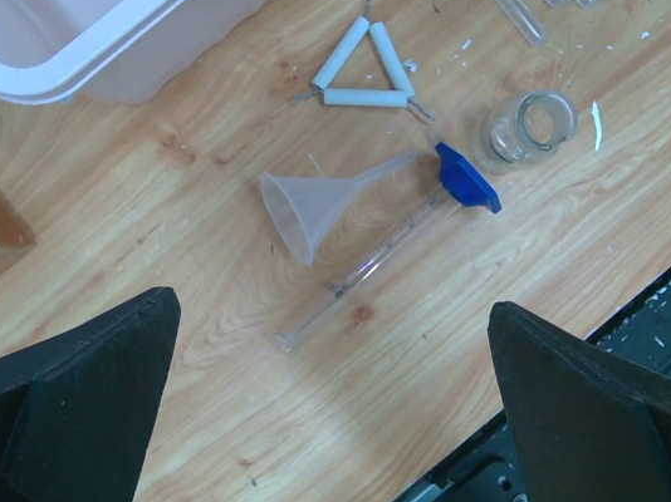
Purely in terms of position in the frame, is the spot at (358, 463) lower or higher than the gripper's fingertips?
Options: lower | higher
lower
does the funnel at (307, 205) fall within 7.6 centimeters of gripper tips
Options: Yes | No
No
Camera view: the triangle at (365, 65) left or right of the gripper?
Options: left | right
right
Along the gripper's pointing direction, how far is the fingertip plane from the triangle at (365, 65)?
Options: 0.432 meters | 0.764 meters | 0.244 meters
0.244 meters
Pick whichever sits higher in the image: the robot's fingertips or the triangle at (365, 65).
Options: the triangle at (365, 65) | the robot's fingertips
the triangle at (365, 65)
